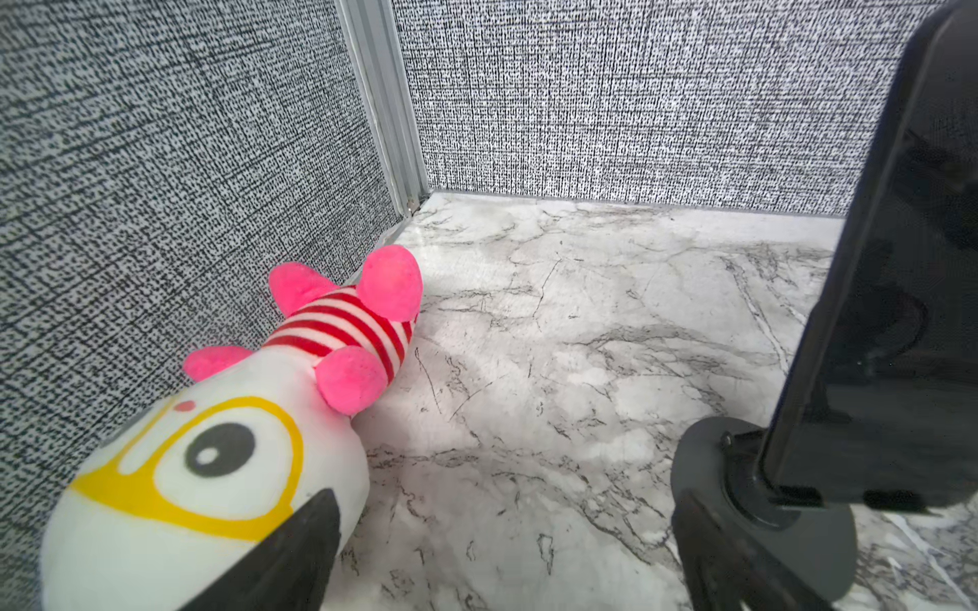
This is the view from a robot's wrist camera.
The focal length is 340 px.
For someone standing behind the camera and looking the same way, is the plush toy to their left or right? Left
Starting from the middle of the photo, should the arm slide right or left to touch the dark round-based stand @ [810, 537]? Right
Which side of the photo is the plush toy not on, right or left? Right
